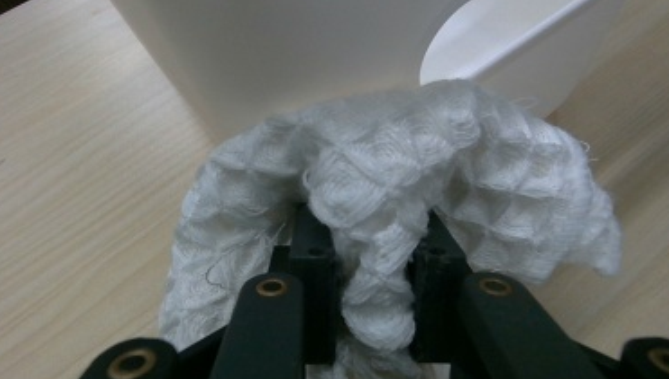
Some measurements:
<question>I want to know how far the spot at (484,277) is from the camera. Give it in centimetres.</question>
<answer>~7.3 cm</answer>
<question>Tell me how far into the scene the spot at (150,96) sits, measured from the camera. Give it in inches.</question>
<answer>~10.4 in</answer>
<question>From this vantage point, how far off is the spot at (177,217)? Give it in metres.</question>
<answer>~0.209 m</answer>
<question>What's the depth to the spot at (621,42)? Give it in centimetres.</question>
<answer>~22.4 cm</answer>
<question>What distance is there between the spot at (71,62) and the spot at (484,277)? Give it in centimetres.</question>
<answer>~34.9 cm</answer>
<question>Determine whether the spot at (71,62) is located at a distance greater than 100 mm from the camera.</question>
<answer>yes</answer>
